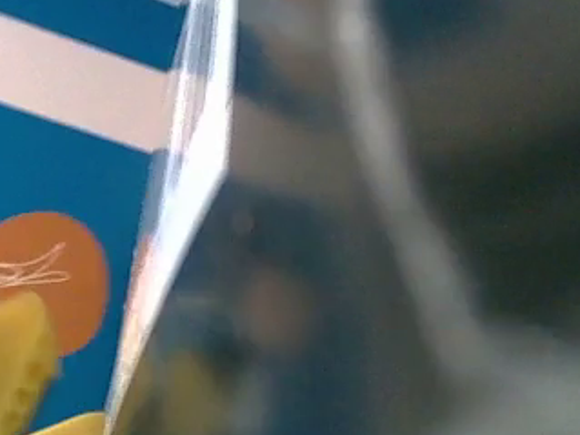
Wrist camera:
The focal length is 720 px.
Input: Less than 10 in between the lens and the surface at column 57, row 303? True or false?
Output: False
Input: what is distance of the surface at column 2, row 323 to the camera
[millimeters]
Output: 282 mm
